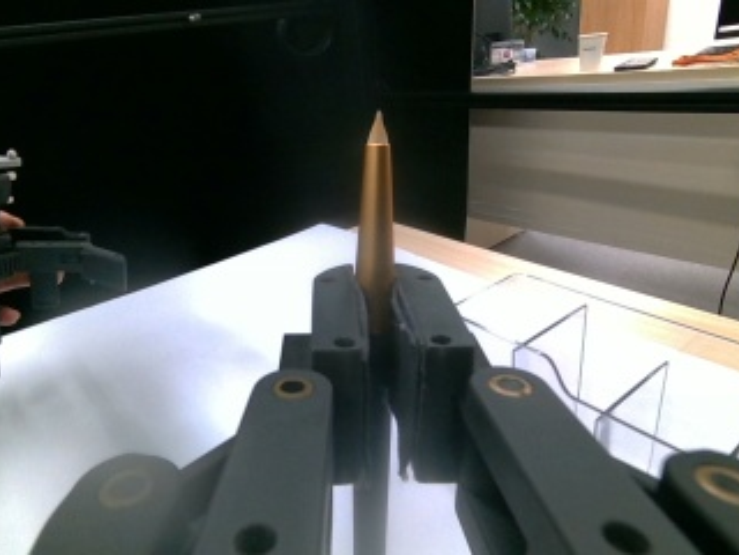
> Give me the depth of the spot at 615,139. [cm] No need to be exact. Return JSON.
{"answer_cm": 145}
> camera to the spot at 721,195 distance pls
[cm] No need to be exact. Return JSON.
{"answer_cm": 130}
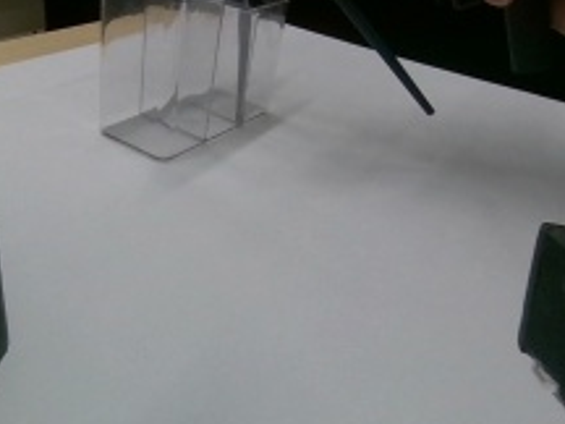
> Give me the depth of the spot at 119,92. [cm] No need to be exact. Return JSON.
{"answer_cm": 34}
> camera to the spot at 71,202 distance pls
[cm] No need to be exact. Return JSON.
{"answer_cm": 29}
